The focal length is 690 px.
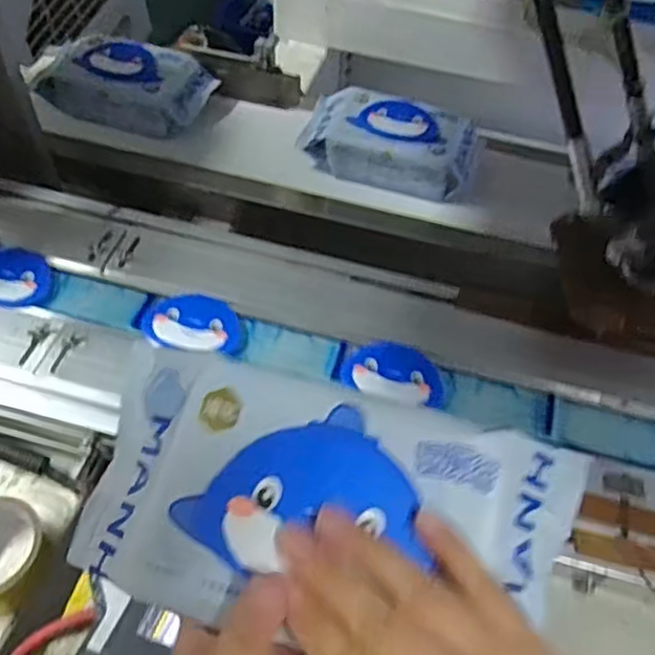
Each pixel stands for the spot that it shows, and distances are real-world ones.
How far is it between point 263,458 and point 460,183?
593 mm

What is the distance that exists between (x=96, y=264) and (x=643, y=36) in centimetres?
89.4

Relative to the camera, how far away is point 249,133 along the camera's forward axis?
2.971 ft

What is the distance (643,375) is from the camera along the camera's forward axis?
649mm

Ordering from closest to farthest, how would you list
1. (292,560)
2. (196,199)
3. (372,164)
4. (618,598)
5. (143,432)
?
1. (292,560)
2. (143,432)
3. (618,598)
4. (372,164)
5. (196,199)

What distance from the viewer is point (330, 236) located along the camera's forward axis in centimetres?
88.6

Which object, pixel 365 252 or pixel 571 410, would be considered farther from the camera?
pixel 365 252

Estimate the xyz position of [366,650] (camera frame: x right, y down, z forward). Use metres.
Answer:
(0.014, 0.114, 0.247)

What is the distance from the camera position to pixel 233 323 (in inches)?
26.08

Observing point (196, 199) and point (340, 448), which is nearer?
point (340, 448)

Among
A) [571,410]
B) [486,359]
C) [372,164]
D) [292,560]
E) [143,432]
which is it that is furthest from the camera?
[372,164]

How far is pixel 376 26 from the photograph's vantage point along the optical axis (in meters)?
1.05

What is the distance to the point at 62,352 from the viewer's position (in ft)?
2.10

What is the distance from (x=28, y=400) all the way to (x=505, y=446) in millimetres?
485

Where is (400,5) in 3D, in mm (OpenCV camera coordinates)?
(111, -487, 1022)

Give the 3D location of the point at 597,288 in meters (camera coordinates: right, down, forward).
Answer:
(0.256, -0.037, 0.644)

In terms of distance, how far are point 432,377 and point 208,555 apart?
37.8cm

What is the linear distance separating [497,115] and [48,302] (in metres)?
0.73

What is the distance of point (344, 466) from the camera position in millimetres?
293

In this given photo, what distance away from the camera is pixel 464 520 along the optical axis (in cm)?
28.7

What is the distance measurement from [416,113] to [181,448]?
24.27 inches

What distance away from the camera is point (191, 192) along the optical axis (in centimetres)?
89.5
